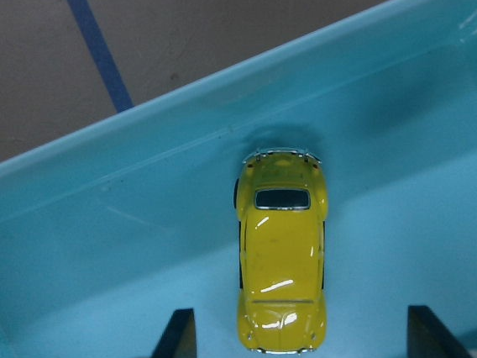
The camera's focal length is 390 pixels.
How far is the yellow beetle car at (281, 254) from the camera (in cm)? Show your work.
Real size ≈ 10.0 cm
Edges: (281, 149), (281, 353)
Apparent size = 353 − 149 = 204 px
Depth = focal length × real size / apparent size = 390 × 10.0 / 204 = 19.1 cm
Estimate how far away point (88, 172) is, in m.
0.187
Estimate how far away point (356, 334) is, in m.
0.228
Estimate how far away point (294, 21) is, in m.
0.208
